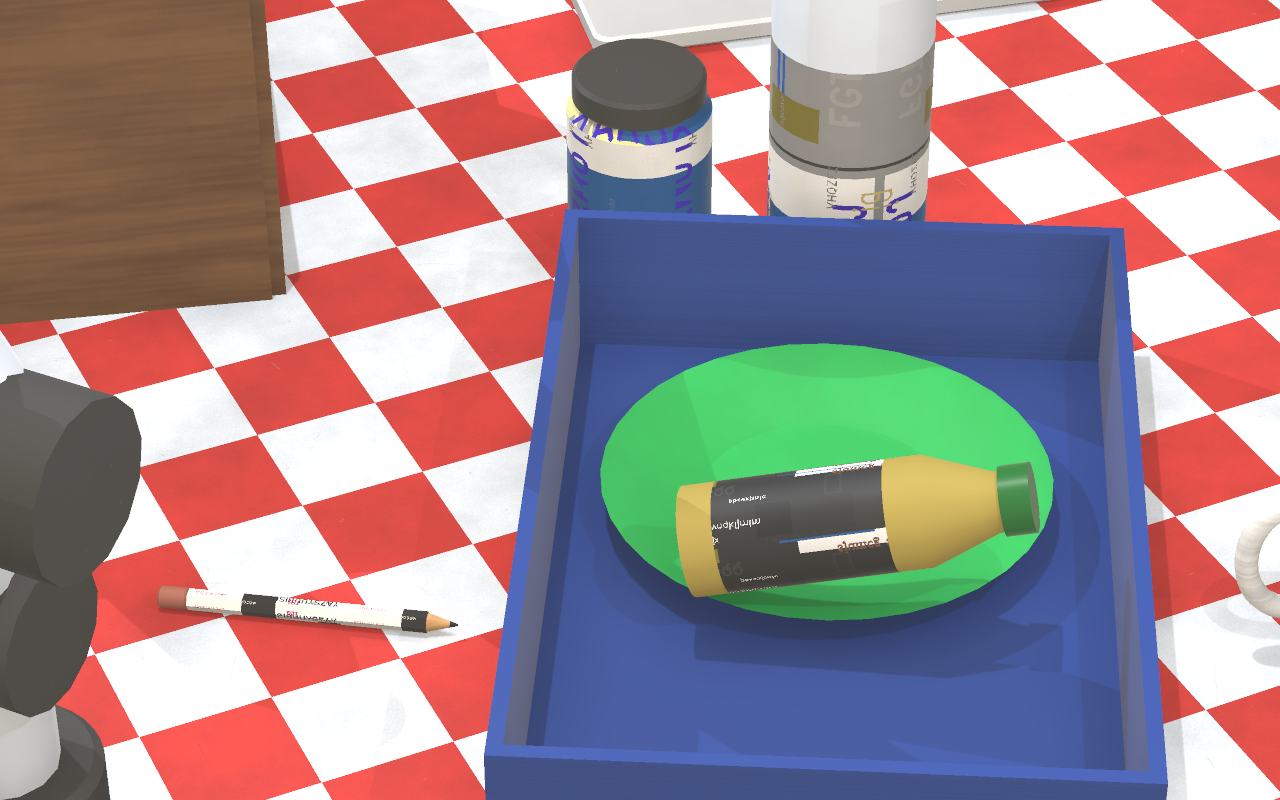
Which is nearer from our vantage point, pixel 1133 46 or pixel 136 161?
pixel 136 161

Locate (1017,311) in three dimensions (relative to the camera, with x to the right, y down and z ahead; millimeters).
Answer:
(178, -42, 1677)

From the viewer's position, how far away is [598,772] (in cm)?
136.3

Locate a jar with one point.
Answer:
(639, 129)

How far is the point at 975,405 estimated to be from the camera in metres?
1.636

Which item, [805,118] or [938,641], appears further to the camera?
[805,118]

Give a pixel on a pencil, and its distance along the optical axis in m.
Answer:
(300, 609), 1.537 m

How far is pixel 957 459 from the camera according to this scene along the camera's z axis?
5.306 feet

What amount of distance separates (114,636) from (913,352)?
410 millimetres

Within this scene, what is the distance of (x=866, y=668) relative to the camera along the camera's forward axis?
4.962ft

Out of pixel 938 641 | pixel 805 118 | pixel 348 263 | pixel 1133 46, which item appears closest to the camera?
pixel 938 641

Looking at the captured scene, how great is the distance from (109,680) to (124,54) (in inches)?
12.19

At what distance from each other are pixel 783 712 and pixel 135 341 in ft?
1.335

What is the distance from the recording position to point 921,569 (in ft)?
5.100

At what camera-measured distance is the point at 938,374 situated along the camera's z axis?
1.652m

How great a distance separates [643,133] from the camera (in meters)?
1.691

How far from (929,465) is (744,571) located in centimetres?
8.9

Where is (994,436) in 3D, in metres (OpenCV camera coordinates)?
(0.161, 0.017, 1.620)

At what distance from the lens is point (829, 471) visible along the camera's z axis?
4.893 feet
